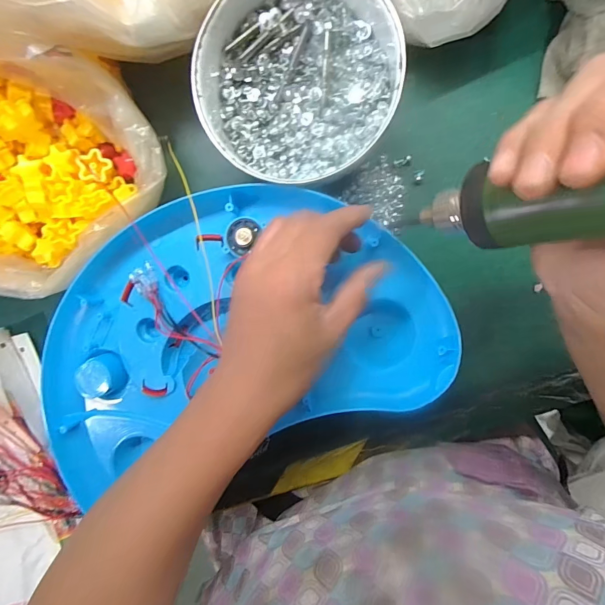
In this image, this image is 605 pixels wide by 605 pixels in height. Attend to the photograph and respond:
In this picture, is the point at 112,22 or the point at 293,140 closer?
the point at 112,22

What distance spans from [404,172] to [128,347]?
0.891 ft

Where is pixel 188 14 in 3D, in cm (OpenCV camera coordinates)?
(-7.5, -19.0, 24.3)

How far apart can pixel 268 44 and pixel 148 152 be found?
121 mm

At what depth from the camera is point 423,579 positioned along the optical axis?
0.183m

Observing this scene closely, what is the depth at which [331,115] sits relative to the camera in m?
0.283

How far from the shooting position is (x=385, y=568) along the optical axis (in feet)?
0.640

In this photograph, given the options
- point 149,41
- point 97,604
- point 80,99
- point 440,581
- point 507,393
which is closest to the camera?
point 440,581

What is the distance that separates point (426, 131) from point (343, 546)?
303 millimetres

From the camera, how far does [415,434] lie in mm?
329

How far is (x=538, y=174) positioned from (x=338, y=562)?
215 mm

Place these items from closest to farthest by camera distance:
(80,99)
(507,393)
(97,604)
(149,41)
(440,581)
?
(440,581) < (97,604) < (149,41) < (80,99) < (507,393)

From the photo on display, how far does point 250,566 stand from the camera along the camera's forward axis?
0.243m

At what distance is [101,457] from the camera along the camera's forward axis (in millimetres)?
315

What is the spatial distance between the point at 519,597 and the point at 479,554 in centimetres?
2.2

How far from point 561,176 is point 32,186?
1.110 ft

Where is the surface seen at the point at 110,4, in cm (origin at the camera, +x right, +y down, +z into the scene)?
(-11.4, -17.6, 21.7)

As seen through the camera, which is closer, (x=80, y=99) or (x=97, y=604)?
(x=97, y=604)

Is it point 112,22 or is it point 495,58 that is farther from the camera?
point 495,58

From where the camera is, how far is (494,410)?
316mm

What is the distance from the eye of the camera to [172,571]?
23.1cm

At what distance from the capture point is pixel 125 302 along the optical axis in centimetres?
30.3

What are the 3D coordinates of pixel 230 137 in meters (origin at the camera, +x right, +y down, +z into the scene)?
(-0.058, -0.132, 0.294)
